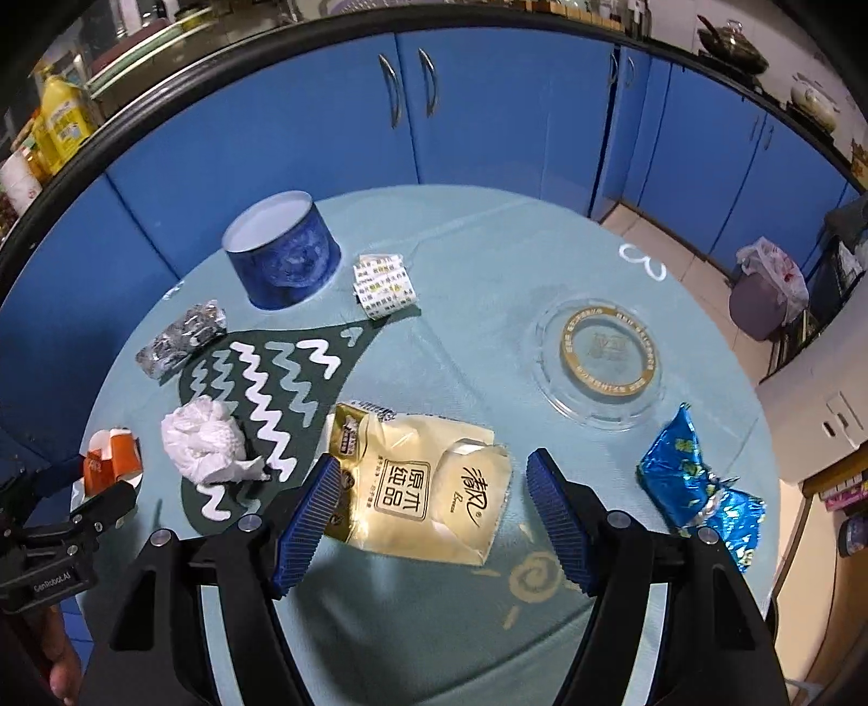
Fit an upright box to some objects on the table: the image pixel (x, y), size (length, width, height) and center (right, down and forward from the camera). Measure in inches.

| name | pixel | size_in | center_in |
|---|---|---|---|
| crumpled white tissue | [201, 437] | [2.5, 1.9, 1.1] | [-4.8, 2.0, 5.8] |
| crumpled printed paper | [382, 287] | [1.9, 1.2, 1.1] | [-1.2, -1.7, 7.8] |

